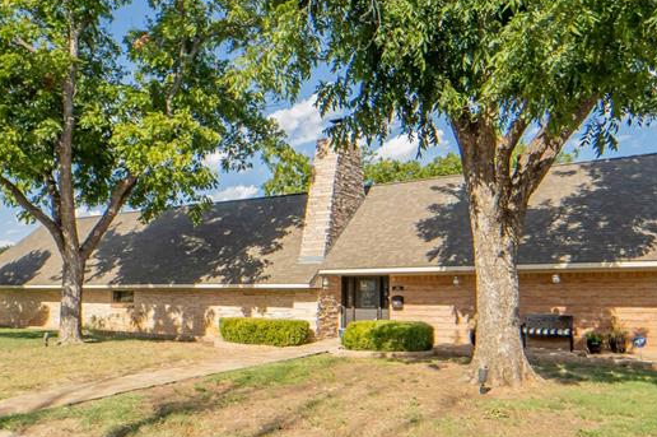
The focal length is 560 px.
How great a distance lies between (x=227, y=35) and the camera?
17.3 meters

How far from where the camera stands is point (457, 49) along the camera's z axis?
9.24m

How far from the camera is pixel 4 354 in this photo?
1413cm

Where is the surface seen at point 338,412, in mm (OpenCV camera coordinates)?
(105, 2851, 8161)

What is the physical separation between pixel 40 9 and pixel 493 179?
13.1 meters

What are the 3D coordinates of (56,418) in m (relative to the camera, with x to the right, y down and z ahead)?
(-3.88, 2.85, 7.51)

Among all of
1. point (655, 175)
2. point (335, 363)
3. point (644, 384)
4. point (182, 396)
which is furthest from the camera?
point (655, 175)

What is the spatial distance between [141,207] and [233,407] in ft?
43.7

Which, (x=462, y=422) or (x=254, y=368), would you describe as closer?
(x=462, y=422)

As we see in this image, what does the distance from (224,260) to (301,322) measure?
511 centimetres

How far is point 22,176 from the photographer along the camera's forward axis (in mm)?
14932

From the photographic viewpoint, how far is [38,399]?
880 centimetres

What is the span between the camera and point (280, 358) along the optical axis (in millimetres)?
14513

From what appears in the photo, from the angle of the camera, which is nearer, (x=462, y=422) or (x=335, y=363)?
(x=462, y=422)

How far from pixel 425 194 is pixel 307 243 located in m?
4.91

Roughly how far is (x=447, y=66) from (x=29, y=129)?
1218 centimetres

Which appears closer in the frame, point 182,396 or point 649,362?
point 182,396

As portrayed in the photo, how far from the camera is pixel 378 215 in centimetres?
2092

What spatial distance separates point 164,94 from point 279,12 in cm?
823

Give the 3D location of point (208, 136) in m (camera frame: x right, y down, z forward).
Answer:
(-3.42, -2.25, 15.47)

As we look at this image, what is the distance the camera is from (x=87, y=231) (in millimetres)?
29176

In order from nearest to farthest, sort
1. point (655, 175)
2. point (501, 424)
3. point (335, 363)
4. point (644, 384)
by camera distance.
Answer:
point (501, 424)
point (644, 384)
point (335, 363)
point (655, 175)

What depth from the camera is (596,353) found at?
14954 mm
